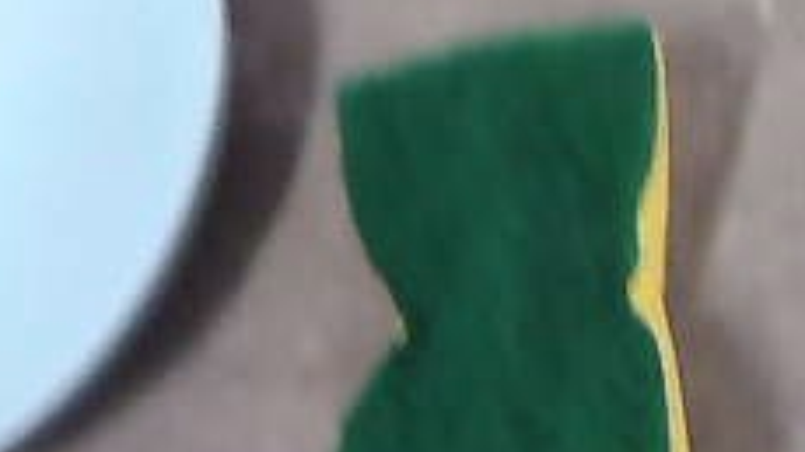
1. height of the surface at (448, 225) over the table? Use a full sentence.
Measured up from the table, the surface at (448, 225) is at 32 millimetres.
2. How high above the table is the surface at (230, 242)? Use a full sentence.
Relative to the table, the height of the surface at (230, 242) is 0 millimetres.
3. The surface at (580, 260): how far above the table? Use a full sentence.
Relative to the table, the height of the surface at (580, 260) is 33 millimetres.
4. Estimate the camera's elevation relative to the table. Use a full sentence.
The lens's height over the table is 298 millimetres.
